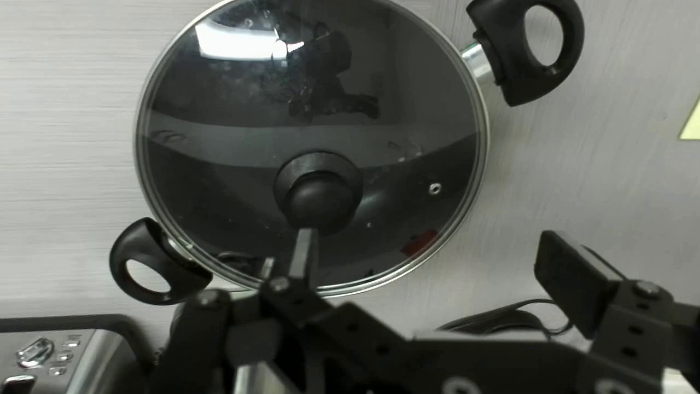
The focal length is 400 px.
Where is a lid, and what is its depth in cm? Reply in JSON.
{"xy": [312, 136], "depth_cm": 26.1}
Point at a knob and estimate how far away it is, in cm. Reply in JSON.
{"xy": [319, 200], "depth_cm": 23.8}
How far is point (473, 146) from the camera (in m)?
0.278
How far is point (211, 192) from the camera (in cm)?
28.7
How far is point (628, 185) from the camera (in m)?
0.429
